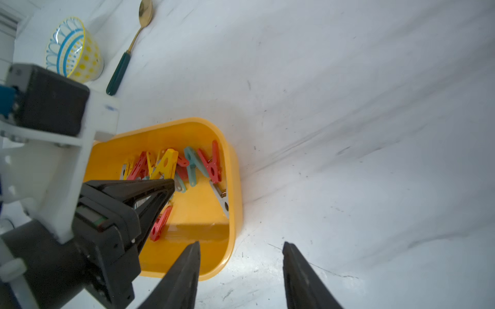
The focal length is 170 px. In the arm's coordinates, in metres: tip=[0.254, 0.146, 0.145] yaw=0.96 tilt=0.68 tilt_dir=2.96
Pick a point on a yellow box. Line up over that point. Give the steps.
Yellow box: at (198, 221)
Going straight down, the gripper lands at: (277, 213)
Offset right in the picture ≈ -0.114 m
Offset up in the picture ≈ -0.016 m
Picture right, in the arm's axes = (cos(yaw), sin(yaw)) = (cos(0.96), sin(0.96)) = (0.574, 0.819)
Picture up, in the arm's axes = (-sin(yaw), cos(yaw)) = (-0.819, 0.574)
Move = offset right × picture right + offset up × picture up = -0.114 × (0.574, 0.819) + (-0.016) × (-0.819, 0.574) = (-0.052, -0.103) m
Target = tip + move = (0.254, 0.146) + (-0.052, -0.103) = (0.202, 0.043) m
Length of the move = √((-0.052)² + (-0.103)²) = 0.115 m
Lined up before the move (within 0.02 m)? 0.115 ≥ 0.02, so no
